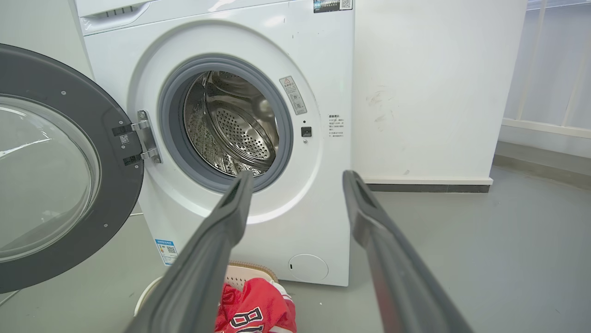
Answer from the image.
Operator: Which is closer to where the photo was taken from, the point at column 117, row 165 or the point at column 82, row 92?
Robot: Of the point at column 117, row 165 and the point at column 82, row 92, the lower depth value goes to the point at column 82, row 92.
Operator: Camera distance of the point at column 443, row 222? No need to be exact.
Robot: The point at column 443, row 222 is at a depth of 911 millimetres.
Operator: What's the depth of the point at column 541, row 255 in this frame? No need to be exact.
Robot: The point at column 541, row 255 lies at roughly 708 millimetres from the camera.
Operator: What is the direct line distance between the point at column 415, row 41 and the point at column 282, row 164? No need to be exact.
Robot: The 3D distance between the point at column 415, row 41 and the point at column 282, row 164 comes to 782 millimetres.
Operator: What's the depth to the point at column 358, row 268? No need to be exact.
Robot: The z-distance from the camera to the point at column 358, row 268 is 745 millimetres.
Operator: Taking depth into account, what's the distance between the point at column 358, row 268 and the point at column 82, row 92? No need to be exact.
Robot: The distance separating the point at column 358, row 268 and the point at column 82, row 92 is roughly 862 millimetres.
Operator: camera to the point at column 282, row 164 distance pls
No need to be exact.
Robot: From the look of it, the point at column 282, row 164 is 545 millimetres from the camera.
